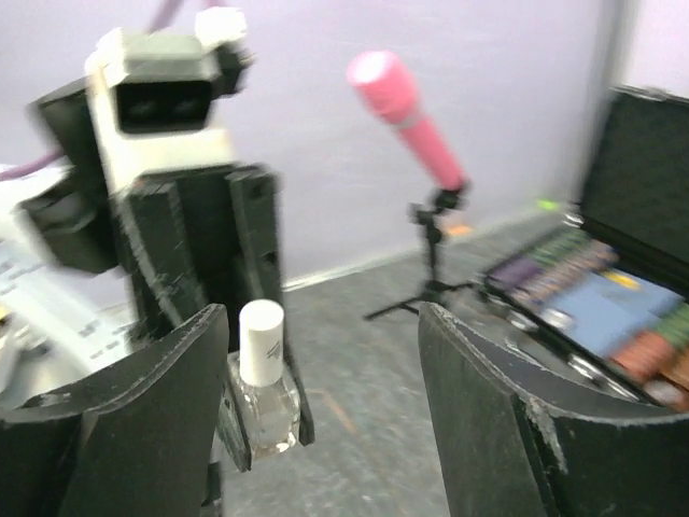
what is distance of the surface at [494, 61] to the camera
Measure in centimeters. 72.5 cm.
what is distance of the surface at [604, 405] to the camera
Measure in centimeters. 7.1 cm.
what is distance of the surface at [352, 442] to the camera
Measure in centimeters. 55.9 cm.
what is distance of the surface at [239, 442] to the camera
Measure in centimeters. 18.2 cm.
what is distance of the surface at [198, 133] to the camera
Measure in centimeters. 21.6 cm.
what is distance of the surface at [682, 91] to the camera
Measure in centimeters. 66.3 cm.
